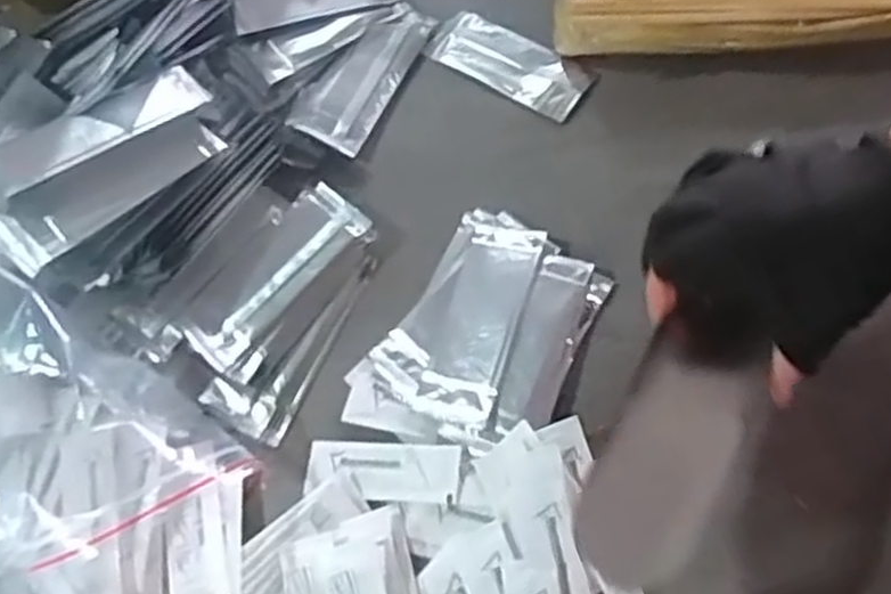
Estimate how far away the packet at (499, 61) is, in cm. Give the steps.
Edge pixels: (440, 26), (581, 100)
Actual size ≈ 11.3 cm
Size in pixels = sqrt((581 - 440)^2 + (100 - 26)^2) = 159 px
Focal length ≈ 850 px
Depth = focal length * actual size / size in pixels = 850 * 11.3 / 159 = 60.4 cm
